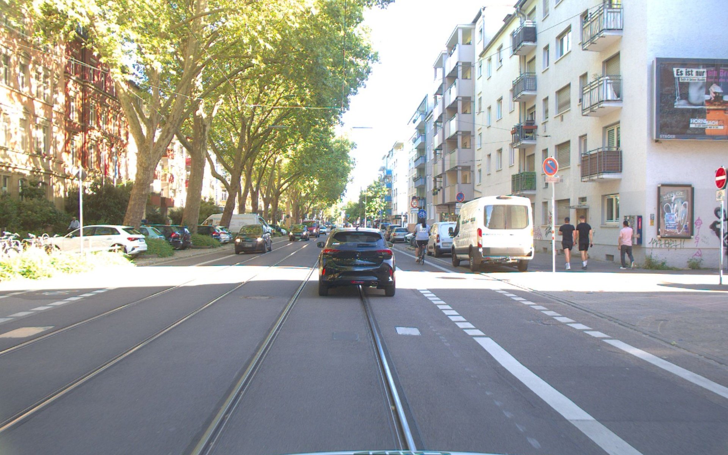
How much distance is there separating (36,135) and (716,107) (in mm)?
39576

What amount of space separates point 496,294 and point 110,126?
49468 mm

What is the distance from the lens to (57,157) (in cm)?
4557

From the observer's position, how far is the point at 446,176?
186ft

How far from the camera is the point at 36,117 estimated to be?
40.7m

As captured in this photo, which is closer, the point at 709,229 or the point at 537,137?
the point at 709,229

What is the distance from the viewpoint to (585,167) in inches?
1016

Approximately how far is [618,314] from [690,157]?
13.9m

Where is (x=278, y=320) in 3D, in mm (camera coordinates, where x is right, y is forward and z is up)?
(-1482, 9908, -1499)

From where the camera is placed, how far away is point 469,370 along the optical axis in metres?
6.80

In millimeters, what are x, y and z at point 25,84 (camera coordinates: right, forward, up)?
(-22336, 39758, 8623)

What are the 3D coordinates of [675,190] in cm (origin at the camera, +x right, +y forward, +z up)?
(1118, 2236, 117)

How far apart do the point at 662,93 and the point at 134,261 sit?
2082 cm

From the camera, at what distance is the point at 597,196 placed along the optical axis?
26.7 metres

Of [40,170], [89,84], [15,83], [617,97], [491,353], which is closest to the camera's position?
[491,353]

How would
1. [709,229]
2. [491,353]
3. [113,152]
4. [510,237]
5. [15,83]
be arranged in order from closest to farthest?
[491,353]
[510,237]
[709,229]
[15,83]
[113,152]

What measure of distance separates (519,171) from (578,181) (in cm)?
879

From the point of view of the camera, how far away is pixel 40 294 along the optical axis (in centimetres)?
1405

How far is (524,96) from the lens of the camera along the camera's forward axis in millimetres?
35676

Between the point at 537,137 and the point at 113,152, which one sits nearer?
the point at 537,137

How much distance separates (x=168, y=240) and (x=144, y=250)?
447 cm

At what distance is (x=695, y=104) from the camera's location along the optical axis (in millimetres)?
22063

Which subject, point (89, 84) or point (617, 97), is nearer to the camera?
point (617, 97)
